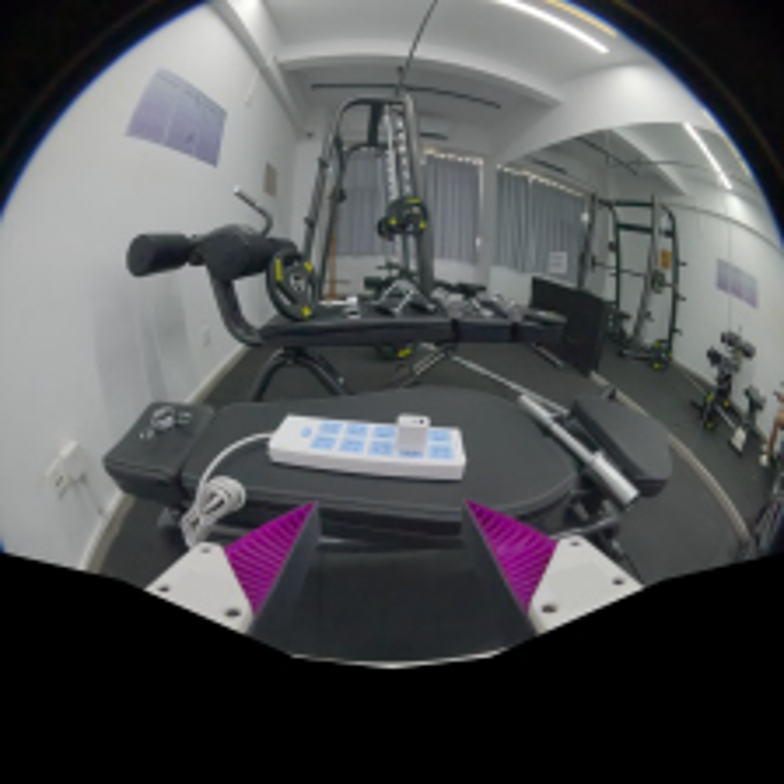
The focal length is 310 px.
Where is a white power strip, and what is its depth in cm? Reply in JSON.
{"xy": [306, 442], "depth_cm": 45.4}
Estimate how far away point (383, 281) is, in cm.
262.9
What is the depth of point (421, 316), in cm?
104.7
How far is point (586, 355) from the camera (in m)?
2.258
